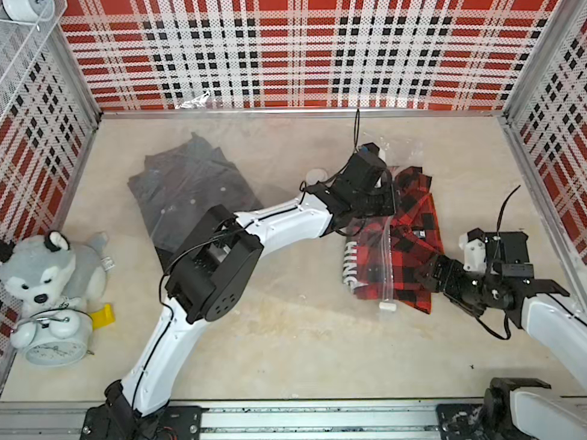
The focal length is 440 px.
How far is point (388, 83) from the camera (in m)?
1.246
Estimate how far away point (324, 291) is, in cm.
90.5
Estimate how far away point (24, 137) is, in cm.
96.4
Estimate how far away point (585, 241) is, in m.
0.991
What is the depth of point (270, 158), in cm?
112.7
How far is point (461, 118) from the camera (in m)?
1.250
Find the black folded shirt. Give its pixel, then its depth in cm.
(177, 180), 102.1 cm
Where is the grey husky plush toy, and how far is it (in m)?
(47, 271), 0.739 m
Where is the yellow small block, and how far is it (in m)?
(106, 316), 0.859 m
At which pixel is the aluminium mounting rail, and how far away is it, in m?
(233, 432), 0.760 m
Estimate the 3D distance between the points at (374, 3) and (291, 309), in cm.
70.9
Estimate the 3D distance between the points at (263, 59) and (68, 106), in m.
0.531
